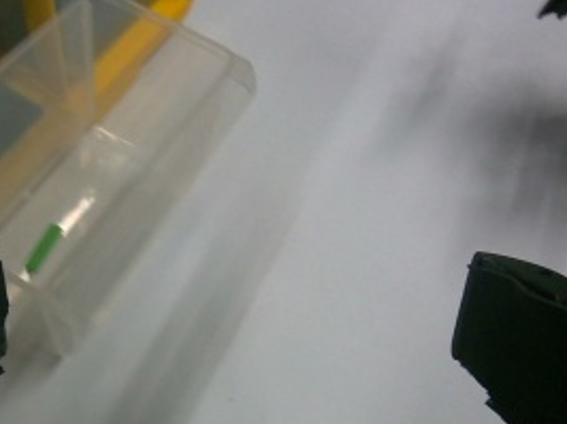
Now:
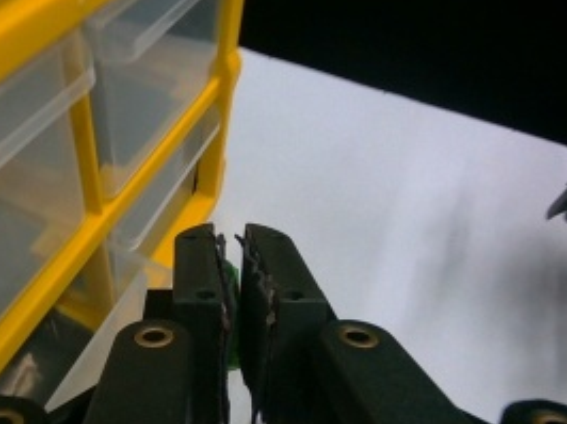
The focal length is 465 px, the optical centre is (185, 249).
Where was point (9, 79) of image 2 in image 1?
out of view
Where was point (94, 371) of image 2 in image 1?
[21, 95]
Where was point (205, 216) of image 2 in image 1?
[174, 16]
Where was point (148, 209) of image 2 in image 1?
out of view
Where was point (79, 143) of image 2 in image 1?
out of view
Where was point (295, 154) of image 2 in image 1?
out of view
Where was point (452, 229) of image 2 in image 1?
[437, 65]
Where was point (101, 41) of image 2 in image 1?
out of view
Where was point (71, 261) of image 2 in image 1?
out of view
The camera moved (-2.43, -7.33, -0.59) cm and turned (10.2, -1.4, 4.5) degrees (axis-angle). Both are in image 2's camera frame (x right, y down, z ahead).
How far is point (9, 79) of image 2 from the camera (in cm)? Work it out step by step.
Match in image 1: out of view, so can't triangulate
Depth ≈ 11.6 cm
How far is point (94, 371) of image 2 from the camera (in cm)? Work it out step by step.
Match in image 1: (21, 95)
Lens distortion: small
With the camera's turn undone = (21, 95) rotated by (-10.2, 1.4, -4.5) degrees = (32, 195)
Shift in y = 195 - 371 = -176 px
Pixels from centre = 195 - 249 = -54 px
Depth = (focal length × move down - pixels from centre × move ahead) / shift = (465 × (-7.33) - (-54) × (-0.59)) / (-176) = (-3408.45 - 31.86) / (-176) = -3440.31 / (-176) = 19.5 cm
